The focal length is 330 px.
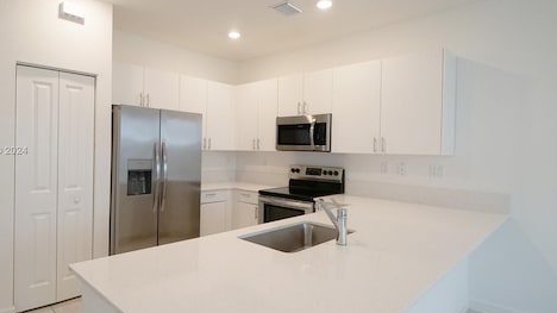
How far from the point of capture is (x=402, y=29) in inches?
133

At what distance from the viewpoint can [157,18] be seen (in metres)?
3.25

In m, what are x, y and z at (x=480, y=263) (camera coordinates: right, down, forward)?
(1.72, 0.92, 3.00)

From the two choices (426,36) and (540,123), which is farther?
(426,36)

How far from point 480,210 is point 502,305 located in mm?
785

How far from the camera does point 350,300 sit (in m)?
1.13

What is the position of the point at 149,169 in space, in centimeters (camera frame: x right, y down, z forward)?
(-126, 13, 314)

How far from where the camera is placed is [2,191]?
232 centimetres

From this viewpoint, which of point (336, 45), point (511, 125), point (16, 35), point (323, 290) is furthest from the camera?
point (336, 45)

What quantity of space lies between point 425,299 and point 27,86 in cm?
315

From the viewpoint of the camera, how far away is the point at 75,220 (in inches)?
107

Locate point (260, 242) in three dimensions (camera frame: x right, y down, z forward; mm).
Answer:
(-119, 523, 2029)

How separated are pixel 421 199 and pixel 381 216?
0.87 metres

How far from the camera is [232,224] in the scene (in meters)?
4.15

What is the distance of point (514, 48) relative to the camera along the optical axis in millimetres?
2812

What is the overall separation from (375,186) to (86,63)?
2980mm

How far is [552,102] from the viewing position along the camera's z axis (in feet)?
8.76

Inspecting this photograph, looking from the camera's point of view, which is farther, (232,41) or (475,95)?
(232,41)

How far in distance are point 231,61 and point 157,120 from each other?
211cm

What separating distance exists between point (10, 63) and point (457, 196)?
3.79 m

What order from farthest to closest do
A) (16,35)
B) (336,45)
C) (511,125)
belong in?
(336,45) → (511,125) → (16,35)

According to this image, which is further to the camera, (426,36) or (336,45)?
(336,45)

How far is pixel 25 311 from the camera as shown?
2.48 metres
